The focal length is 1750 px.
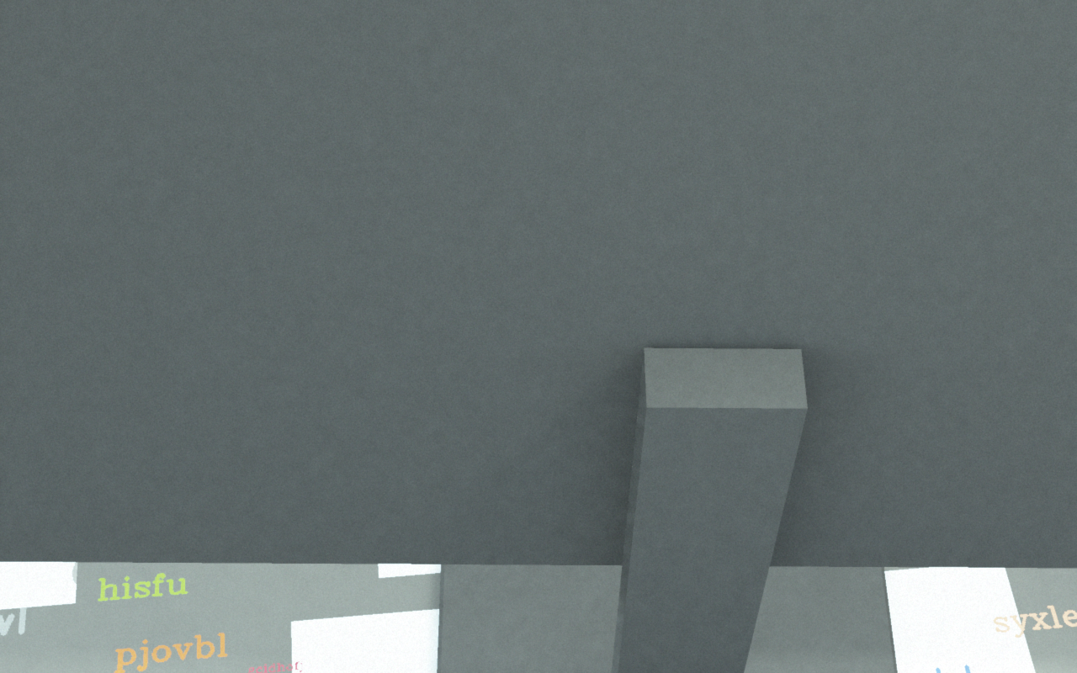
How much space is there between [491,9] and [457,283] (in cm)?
12.4

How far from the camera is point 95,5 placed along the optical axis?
0.48 m

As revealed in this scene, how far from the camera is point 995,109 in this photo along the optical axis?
0.52m

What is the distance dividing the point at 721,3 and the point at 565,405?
0.20 meters

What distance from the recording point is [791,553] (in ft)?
2.41

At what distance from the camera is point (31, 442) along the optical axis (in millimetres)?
665

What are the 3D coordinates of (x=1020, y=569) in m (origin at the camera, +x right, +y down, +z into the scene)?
(0.242, 0.117, 0.880)

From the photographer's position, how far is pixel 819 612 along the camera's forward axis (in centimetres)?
85.3

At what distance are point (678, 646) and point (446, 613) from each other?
14.9cm

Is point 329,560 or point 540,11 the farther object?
point 329,560

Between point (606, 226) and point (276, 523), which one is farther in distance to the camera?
point (276, 523)

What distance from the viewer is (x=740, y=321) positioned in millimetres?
603

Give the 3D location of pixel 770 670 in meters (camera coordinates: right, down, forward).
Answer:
(0.110, 0.159, 0.835)

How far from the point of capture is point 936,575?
2.877 ft

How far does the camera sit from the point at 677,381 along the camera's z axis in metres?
0.60

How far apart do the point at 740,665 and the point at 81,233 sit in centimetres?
35.3

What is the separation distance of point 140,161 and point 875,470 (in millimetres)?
309

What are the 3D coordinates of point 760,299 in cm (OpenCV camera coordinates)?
(7.5, -1.3, 59.2)

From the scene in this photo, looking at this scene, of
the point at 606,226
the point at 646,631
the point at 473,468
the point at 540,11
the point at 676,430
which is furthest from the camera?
the point at 646,631

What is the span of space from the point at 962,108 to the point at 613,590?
40.1 cm

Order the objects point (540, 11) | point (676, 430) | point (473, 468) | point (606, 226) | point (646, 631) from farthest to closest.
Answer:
1. point (646, 631)
2. point (473, 468)
3. point (676, 430)
4. point (606, 226)
5. point (540, 11)

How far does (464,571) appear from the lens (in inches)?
34.03

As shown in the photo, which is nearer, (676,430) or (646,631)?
(676,430)
